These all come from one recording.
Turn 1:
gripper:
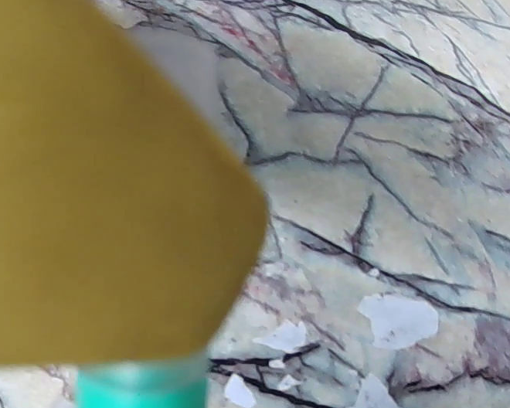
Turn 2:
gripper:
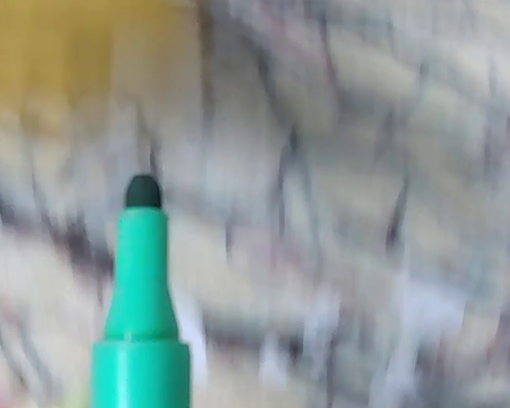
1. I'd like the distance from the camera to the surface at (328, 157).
10.7 in.
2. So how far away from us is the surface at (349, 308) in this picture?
8.9 in.
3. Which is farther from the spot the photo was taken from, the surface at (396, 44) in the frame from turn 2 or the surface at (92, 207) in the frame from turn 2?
The surface at (396, 44) in the frame from turn 2.
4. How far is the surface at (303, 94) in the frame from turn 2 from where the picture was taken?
11.8 in.
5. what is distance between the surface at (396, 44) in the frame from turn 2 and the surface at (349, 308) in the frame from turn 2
7.2 in.
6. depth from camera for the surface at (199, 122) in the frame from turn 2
11.7 in.
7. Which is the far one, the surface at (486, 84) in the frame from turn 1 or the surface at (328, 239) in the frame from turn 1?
The surface at (486, 84) in the frame from turn 1.
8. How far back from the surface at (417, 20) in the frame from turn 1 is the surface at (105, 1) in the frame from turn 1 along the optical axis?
1.9 in.
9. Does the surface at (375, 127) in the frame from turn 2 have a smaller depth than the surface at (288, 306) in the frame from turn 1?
Nope.
